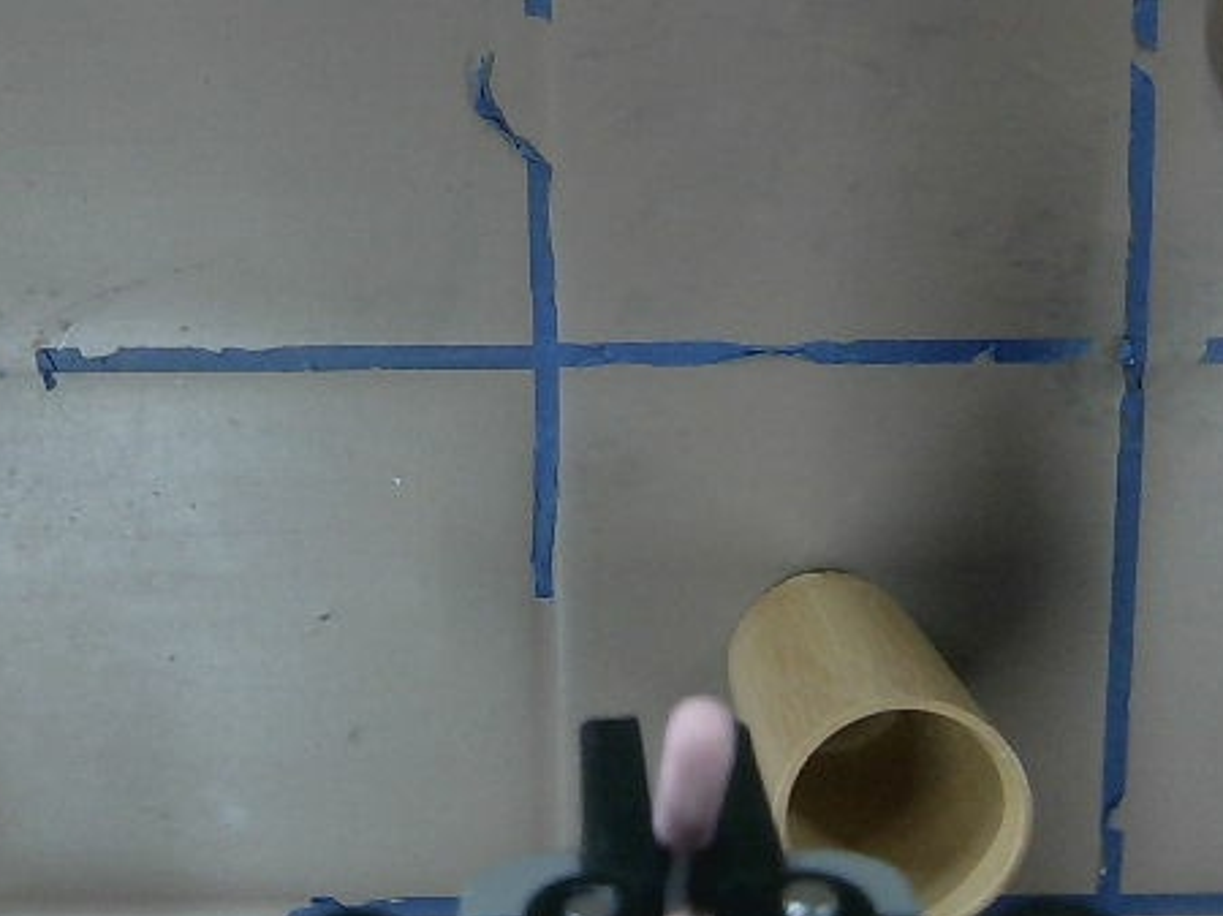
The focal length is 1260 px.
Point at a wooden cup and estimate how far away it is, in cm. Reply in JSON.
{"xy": [881, 765], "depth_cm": 49.5}
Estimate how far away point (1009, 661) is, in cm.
52.0
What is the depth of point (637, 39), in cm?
49.3
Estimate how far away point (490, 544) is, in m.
0.518
